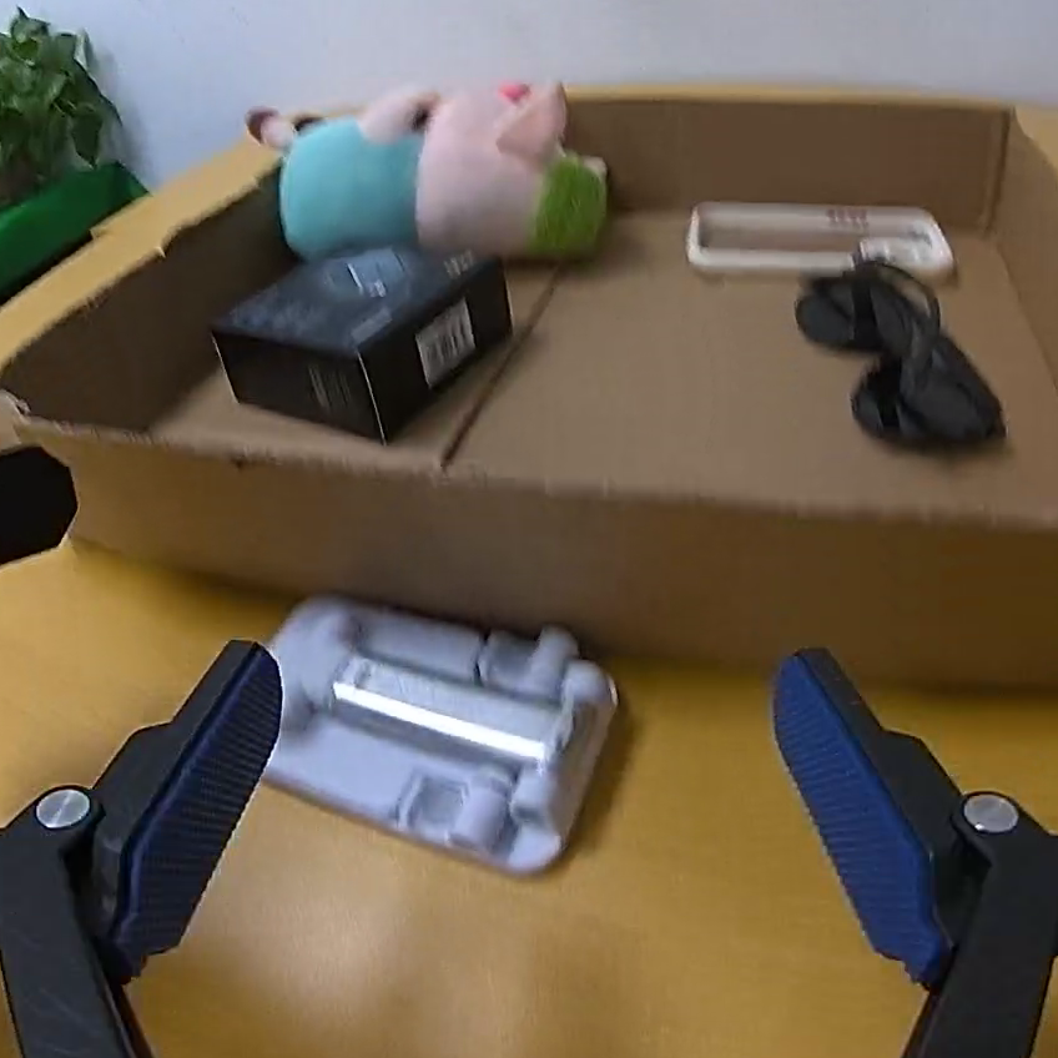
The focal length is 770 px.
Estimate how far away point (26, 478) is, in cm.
10.8
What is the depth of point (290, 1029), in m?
0.140
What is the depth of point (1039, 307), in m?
0.307
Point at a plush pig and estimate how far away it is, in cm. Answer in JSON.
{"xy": [454, 172], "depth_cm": 38.3}
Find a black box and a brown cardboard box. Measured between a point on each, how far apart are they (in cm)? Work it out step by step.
Black box: at (349, 341), depth ≈ 29.1 cm
Brown cardboard box: at (780, 533), depth ≈ 15.6 cm
Offset in the image plane ≈ 13.5 cm
Depth offset = 29.1 − 15.6 = 13.5 cm
Distance = √(offset in the image plane² + depth offset²) = √(13.5² + 13.5²) = 19.1 cm
